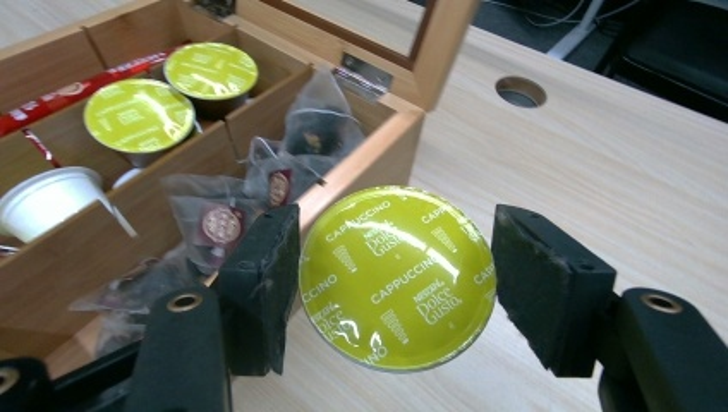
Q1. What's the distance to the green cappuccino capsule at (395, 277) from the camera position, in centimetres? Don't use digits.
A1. Nine centimetres

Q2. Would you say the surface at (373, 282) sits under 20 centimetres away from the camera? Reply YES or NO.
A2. YES

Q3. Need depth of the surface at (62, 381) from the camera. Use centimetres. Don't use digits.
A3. Six centimetres

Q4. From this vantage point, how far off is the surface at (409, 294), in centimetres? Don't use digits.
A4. Nine centimetres

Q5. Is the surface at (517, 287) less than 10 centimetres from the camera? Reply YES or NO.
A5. YES

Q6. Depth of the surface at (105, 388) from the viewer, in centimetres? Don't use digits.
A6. Six centimetres

